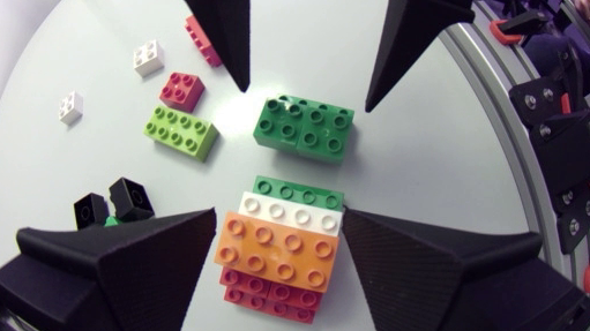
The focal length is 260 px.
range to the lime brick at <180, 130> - 203 mm
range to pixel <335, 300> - 173 mm
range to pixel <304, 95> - 224 mm
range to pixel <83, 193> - 215 mm
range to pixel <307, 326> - 168 mm
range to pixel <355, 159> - 203 mm
